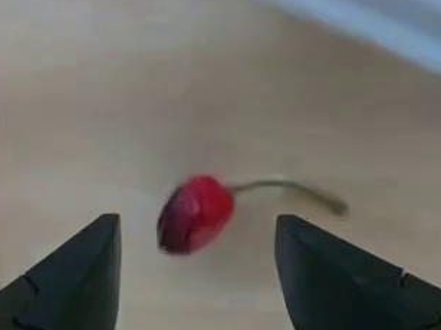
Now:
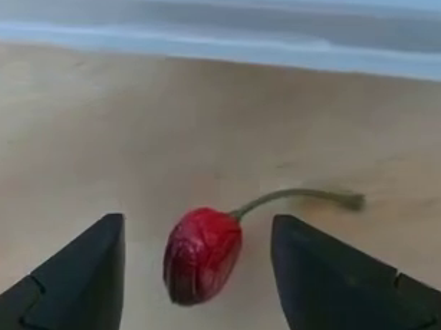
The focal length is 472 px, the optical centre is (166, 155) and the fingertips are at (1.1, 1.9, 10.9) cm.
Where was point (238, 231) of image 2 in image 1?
[232, 205]
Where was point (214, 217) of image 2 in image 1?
[214, 189]
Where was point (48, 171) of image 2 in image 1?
[77, 104]
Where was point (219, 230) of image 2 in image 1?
[215, 202]
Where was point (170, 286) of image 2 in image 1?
[161, 237]
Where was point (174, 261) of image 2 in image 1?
[170, 218]
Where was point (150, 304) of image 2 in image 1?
[143, 245]
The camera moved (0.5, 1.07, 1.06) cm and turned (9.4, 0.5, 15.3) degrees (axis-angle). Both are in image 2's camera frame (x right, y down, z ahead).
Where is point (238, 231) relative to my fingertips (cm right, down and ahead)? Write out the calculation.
In image 1: (232, 205)
Lens distortion: small
Without the rotation = (232, 205) rotated by (-9.4, -0.5, -15.3) degrees = (251, 265)
Parallax in y = 265 - 231 = 34 px
Pixels from centre = 265 - 155 = 110 px
Depth = (focal length · move down - pixels from centre · move ahead) / parallax = (472 · 1.07 - 110 · 1.06) / 34 = (505.04 - 116.6) / 34 = 388.44 / 34 = 11.4 cm
Right of the camera = (x - centre x) · depth / focal length = (238 - 166) · 11.4 / 472 = 1.7 cm
Down from the camera = (y - centre y) · depth / focal length = (231 - 155) · 11.4 / 472 = 1.8 cm
From the fingertips = (right, down, depth) - fingertips = (1.7, 1.8, 11.4) - (1.1, 1.9, 10.9) = (0.6, -0.1, 0.5) cm
Is that point where the fingertips would close? yes
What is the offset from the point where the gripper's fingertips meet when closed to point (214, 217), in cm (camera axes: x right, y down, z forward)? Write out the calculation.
In image 1: (214, 189)
Lens distortion: small
Without the rotation = (214, 189) rotated by (-9.4, -0.5, -15.3) degrees = (229, 254)
Parallax in y = 254 - 217 = 37 px
Pixels from centre = 254 - 155 = 99 px
Depth = (focal length · move down - pixels from centre · move ahead) / parallax = (472 · 1.07 - 99 · 1.06) / 37 = (505.04 - 104.94) / 37 = 400.1 / 37 = 10.8 cm
Right of the camera = (x - centre x) · depth / focal length = (214 - 166) · 10.8 / 472 = 1.1 cm
Down from the camera = (y - centre y) · depth / focal length = (217 - 155) · 10.8 / 472 = 1.4 cm
From the fingertips = (right, down, depth) - fingertips = (1.1, 1.4, 10.8) - (1.1, 1.9, 10.9) = (0.0, -0.5, -0.1) cm
Is that point where the fingertips would close? yes
